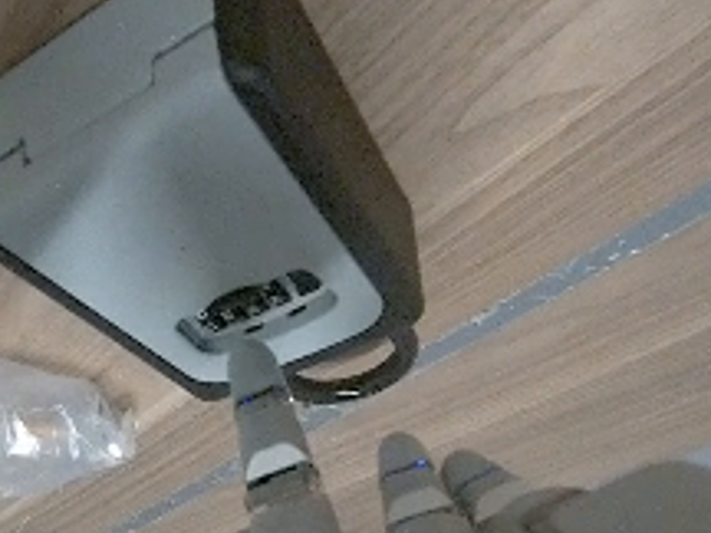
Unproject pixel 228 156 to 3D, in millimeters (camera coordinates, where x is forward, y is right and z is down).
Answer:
(165, -29, -22)

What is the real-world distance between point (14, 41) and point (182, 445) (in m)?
0.244

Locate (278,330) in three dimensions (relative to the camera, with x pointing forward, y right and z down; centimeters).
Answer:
(22.5, -2.5, 1.8)

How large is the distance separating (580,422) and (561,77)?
260 millimetres

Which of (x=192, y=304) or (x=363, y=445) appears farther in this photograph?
(x=363, y=445)

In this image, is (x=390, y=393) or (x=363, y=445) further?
(x=363, y=445)

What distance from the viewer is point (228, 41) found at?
15.2 centimetres

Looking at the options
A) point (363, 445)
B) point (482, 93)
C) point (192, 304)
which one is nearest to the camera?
point (192, 304)

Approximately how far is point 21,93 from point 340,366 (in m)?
0.197

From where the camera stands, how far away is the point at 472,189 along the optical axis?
0.260 metres

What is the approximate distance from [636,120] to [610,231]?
54mm

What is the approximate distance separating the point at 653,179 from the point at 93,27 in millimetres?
190

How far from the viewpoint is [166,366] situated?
9.03 inches

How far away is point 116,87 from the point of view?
16.0cm

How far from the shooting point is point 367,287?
0.713ft

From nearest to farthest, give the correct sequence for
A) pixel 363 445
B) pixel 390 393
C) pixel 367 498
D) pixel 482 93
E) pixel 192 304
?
pixel 192 304
pixel 482 93
pixel 390 393
pixel 363 445
pixel 367 498

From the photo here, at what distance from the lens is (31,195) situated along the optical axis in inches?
6.40

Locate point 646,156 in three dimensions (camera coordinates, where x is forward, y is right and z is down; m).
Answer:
(0.266, 0.088, -0.029)

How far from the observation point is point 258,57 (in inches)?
6.07

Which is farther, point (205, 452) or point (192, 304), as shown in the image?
point (205, 452)

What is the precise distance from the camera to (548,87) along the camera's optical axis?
232 millimetres

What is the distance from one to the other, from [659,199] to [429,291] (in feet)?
0.264

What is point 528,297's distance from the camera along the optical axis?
32.2cm
